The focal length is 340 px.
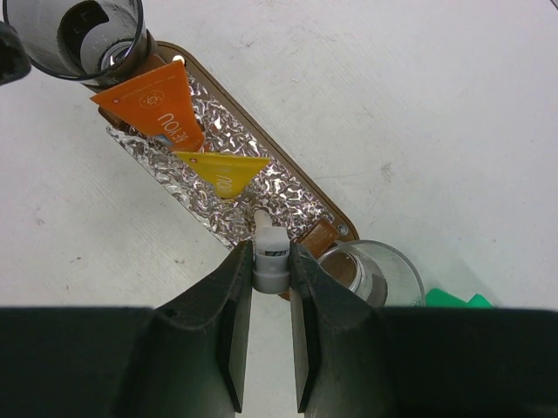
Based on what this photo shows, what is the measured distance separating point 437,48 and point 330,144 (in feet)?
0.51

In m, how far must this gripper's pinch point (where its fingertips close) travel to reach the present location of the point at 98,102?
0.11

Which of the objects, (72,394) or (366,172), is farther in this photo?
(366,172)

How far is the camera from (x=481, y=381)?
29 millimetres

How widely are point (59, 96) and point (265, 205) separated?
0.818 ft

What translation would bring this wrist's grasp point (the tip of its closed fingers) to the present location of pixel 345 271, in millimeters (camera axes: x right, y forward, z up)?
(68, 177, -42)

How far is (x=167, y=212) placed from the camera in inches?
13.75

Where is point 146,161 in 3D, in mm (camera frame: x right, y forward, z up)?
(-98, 255, 34)

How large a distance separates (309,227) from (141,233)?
0.19 m

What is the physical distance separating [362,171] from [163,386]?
0.34 metres

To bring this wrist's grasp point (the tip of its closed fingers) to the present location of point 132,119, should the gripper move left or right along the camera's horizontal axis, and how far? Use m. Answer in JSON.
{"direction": "left", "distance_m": 0.077}

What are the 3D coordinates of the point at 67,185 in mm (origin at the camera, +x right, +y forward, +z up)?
(-211, 343, 22)

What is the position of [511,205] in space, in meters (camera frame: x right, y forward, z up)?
(0.255, 0.370, 0.002)

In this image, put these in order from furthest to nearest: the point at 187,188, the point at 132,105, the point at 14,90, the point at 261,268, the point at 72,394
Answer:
the point at 14,90 → the point at 187,188 → the point at 132,105 → the point at 261,268 → the point at 72,394

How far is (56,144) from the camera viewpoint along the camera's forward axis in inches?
13.43

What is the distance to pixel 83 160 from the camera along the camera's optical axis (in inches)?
13.51

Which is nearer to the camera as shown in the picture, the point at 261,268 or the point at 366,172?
the point at 261,268

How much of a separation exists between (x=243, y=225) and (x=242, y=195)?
2.3cm

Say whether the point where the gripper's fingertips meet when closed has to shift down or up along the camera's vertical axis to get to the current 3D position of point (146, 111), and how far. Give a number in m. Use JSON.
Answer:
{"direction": "up", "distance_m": 0.072}

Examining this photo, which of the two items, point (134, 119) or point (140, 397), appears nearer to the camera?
point (140, 397)

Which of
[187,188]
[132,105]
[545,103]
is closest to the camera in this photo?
[132,105]

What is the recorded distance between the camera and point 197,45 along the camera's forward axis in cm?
34.7

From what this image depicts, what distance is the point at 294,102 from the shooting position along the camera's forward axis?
0.35 meters

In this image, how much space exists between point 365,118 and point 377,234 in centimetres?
12.2

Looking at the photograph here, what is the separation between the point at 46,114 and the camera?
0.34 meters

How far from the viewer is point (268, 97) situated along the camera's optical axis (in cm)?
35.2

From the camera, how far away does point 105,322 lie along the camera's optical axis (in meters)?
0.03
